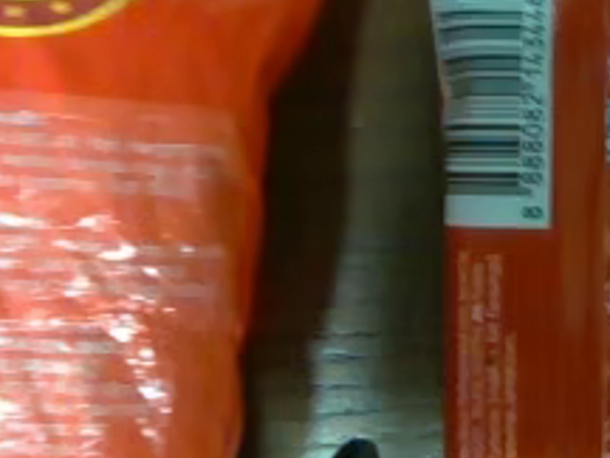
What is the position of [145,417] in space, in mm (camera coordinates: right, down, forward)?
(-16, 20, 103)

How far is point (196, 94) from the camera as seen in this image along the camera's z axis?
0.330 feet

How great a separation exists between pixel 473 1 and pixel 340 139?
0.03 meters

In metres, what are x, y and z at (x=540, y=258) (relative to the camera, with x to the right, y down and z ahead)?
(0.029, 0.004, 0.109)

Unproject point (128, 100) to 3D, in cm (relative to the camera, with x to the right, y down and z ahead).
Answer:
(-1.7, -1.3, 10.0)

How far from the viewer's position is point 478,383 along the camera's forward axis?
113mm

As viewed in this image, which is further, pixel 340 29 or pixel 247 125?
pixel 340 29

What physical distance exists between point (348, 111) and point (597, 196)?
0.120 ft

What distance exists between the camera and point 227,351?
0.10 metres

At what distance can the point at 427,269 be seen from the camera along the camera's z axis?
0.408 feet

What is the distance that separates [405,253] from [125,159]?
0.137ft

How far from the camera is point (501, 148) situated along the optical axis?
11.0 cm

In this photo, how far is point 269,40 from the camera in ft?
0.34

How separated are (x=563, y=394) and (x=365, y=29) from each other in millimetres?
55

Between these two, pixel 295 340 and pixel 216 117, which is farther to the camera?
pixel 295 340

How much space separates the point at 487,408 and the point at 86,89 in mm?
59

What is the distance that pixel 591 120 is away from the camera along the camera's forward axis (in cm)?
10.8

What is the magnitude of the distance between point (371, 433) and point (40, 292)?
49mm

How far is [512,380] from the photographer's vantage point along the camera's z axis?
0.11m

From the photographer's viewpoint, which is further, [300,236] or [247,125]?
[300,236]

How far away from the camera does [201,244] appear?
0.10 m
